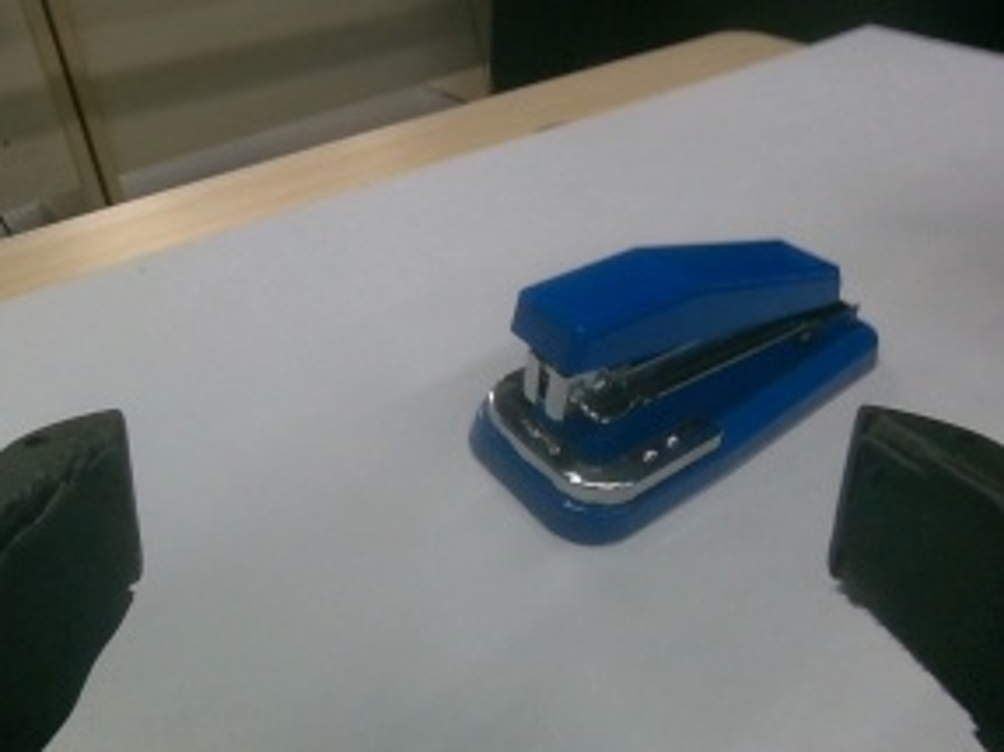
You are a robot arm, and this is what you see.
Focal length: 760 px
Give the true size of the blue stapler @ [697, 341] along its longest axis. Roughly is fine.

11 cm

